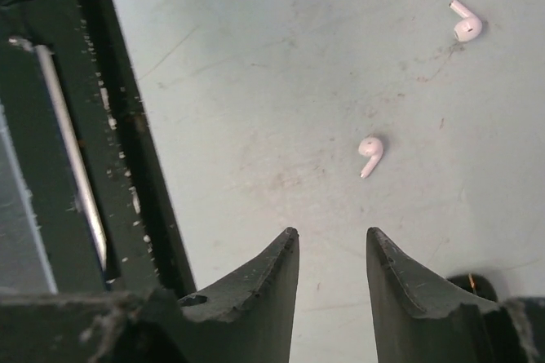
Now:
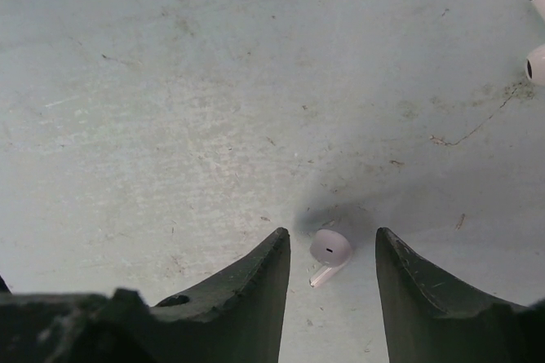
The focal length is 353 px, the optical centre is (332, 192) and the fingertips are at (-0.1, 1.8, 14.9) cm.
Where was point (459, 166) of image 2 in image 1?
[434, 91]
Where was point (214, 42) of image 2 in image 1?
[306, 49]
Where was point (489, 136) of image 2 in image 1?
[447, 72]
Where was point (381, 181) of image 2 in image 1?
[394, 106]
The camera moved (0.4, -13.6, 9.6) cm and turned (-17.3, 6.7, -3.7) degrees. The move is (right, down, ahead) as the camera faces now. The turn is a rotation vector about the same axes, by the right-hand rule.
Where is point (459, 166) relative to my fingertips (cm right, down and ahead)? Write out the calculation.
Same point in image 1: (434, 91)
Lens distortion: small
Without the rotation = (434, 91) rotated by (17.3, -6.7, 3.7) degrees = (412, -27)
Disparity in y = -27 - 166 = -193 px
Pixels from centre = -27 - 192 = -219 px
Depth = (focal length * move down - pixels from centre * move ahead) / disparity = (353 * (-13.6) - (-219) * 9.6) / (-193) = (-4800.8 - (-2102.4)) / (-193) = -2698.4 / (-193) = 14.0 cm
Right of the camera = (x - centre x) * depth / focal length = (459 - 332) * 14.0 / 353 = 5.0 cm
Down from the camera = (y - centre y) * depth / focal length = (166 - 192) * 14.0 / 353 = -1.0 cm
Offset = (right, down, depth) - fingertips = (5.0, -1.0, 14.0) - (-0.1, 1.8, 14.9) = (5.1, -2.8, -0.9) cm
Between the fingers? no
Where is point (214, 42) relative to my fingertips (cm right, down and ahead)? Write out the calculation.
Same point in image 1: (306, 49)
Lens distortion: small
Without the rotation = (306, 49) rotated by (17.3, -6.7, 3.7) degrees = (269, -105)
Disparity in y = -105 - 42 = -147 px
Pixels from centre = -105 - 192 = -297 px
Depth = (focal length * move down - pixels from centre * move ahead) / disparity = (353 * (-13.6) - (-297) * 9.6) / (-147) = (-4800.8 - (-2851.2)) / (-147) = -1949.6 / (-147) = 13.3 cm
Right of the camera = (x - centre x) * depth / focal length = (214 - 332) * 13.3 / 353 = -4.4 cm
Down from the camera = (y - centre y) * depth / focal length = (42 - 192) * 13.3 / 353 = -5.7 cm
Offset = (right, down, depth) - fingertips = (-4.4, -5.7, 13.3) - (-0.1, 1.8, 14.9) = (-4.3, -7.5, -1.6) cm
Between the fingers? no
